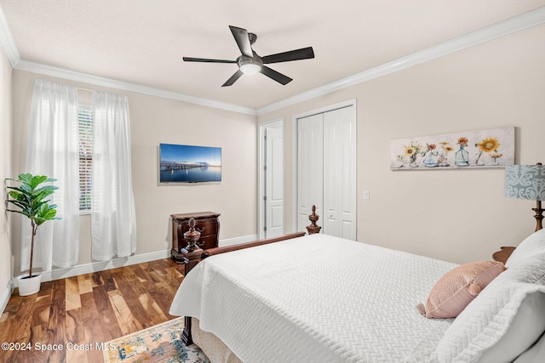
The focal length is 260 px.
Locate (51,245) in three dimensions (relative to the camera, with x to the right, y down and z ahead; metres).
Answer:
(-2.64, 0.76, 3.13)

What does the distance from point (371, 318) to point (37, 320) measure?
289 cm

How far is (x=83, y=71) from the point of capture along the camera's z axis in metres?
3.31

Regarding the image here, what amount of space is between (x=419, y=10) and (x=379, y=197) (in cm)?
196

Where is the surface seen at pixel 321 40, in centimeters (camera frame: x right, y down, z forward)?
(48, -140, 259)

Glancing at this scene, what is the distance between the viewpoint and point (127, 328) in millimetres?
2254

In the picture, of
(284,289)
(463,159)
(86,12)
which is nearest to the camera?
(284,289)

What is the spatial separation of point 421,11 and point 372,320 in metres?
2.37

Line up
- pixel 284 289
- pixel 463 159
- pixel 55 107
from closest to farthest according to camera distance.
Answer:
pixel 284 289 → pixel 463 159 → pixel 55 107

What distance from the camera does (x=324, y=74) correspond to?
3.44 meters

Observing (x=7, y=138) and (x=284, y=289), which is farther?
(x=7, y=138)

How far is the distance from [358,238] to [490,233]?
140 cm

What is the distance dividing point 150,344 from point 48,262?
203 centimetres

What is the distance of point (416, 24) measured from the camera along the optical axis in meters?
2.32

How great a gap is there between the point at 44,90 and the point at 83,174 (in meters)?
1.08

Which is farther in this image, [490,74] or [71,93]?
[71,93]

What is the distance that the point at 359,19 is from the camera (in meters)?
2.25

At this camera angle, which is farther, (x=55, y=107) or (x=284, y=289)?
(x=55, y=107)

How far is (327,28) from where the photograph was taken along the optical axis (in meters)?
2.38

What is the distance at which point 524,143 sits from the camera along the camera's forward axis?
224cm

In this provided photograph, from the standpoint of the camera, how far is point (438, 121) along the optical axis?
108 inches

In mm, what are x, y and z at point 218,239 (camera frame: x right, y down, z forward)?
(-898, 962, 4355)

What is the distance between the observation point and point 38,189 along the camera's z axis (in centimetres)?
288
